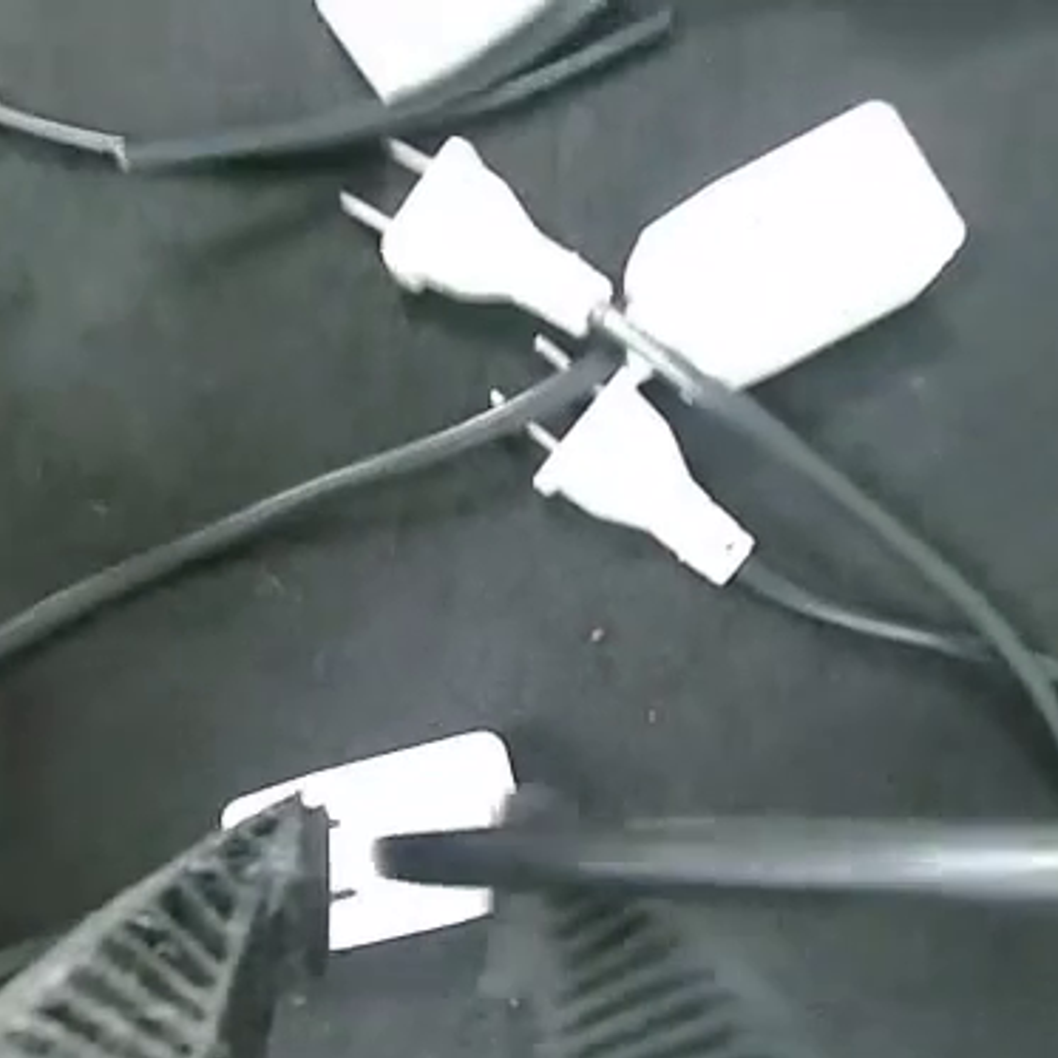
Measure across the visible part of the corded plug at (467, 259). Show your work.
Physical size ≈ 2.0 cm
Edge pixels: (435, 291), (520, 207)
Apparent size = √((520 - 435)² + (291 - 207)²) = 120 px
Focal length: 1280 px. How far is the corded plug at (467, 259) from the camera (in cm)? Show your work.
Distance from the camera = focal length · physical size / apparent size = 1280 · 2.0 / 120 = 21.3 cm
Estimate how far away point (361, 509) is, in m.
0.236
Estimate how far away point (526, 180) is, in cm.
23.8
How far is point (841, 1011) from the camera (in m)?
0.225
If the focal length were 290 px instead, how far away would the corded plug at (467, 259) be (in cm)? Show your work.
Distance from the camera = focal length · physical size / apparent size = 290 · 2.0 / 120 = 4.8 cm
